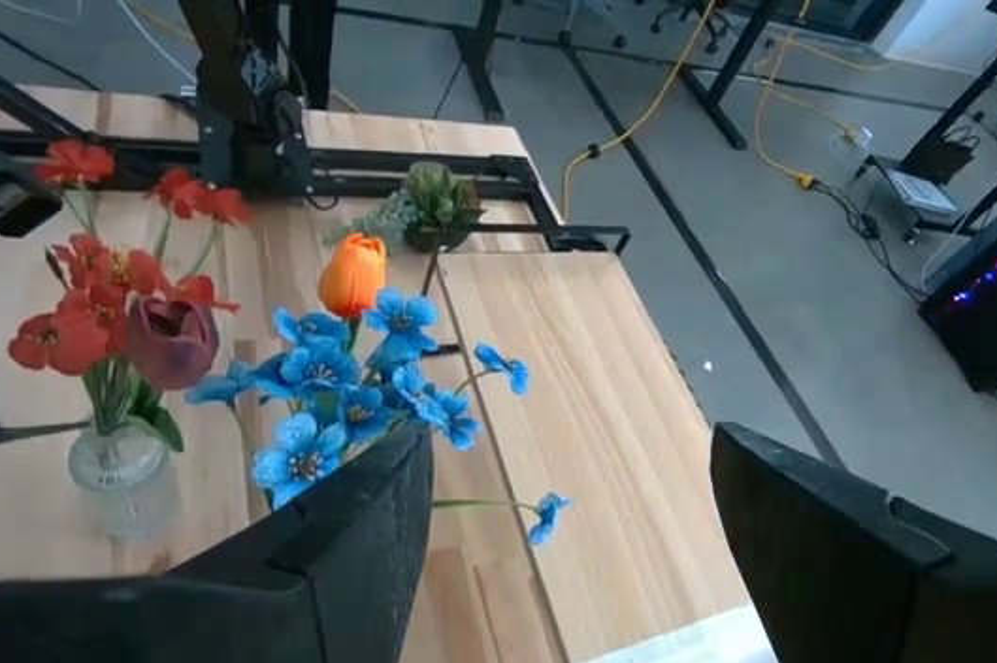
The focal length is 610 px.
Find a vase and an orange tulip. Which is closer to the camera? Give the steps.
Vase: at (121, 464), depth ≈ 40.5 cm
Orange tulip: at (351, 279), depth ≈ 31.2 cm
Compare the depths: 31.2 < 40.5
Closer: orange tulip
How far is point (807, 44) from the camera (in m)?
4.521
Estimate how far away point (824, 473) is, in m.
0.082
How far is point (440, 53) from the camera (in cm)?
284.5
